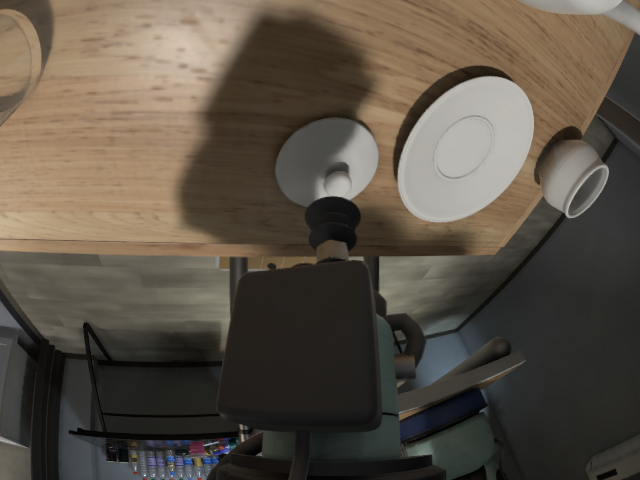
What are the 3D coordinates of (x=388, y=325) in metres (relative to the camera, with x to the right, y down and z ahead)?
(0.021, 0.026, 0.090)

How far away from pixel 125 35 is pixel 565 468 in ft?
11.811

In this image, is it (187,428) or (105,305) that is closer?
(105,305)

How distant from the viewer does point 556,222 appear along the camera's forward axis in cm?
214.8

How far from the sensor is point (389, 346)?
0.278 feet

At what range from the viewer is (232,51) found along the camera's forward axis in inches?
5.89

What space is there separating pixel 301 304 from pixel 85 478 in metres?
2.541

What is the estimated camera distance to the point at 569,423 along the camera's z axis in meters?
1.733

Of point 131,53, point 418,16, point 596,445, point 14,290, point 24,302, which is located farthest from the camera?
point 596,445

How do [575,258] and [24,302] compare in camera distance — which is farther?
[575,258]

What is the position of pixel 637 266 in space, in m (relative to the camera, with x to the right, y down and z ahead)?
(2.404, 0.201, 1.406)

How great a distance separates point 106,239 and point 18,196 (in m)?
0.091

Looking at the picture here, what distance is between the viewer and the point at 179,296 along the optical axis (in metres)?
1.584

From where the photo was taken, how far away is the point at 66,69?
118 millimetres

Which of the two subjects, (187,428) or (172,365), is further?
(172,365)

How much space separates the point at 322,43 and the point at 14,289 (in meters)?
2.144

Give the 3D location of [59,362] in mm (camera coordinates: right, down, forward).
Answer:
(-1979, 931, 1589)

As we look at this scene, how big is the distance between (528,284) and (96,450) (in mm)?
3919

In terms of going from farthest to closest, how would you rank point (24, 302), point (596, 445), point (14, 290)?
point (596, 445), point (24, 302), point (14, 290)

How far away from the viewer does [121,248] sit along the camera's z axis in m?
0.232

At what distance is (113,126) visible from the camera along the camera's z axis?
0.157m

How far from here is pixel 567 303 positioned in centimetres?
200.9

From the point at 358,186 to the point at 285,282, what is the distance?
17.8 centimetres
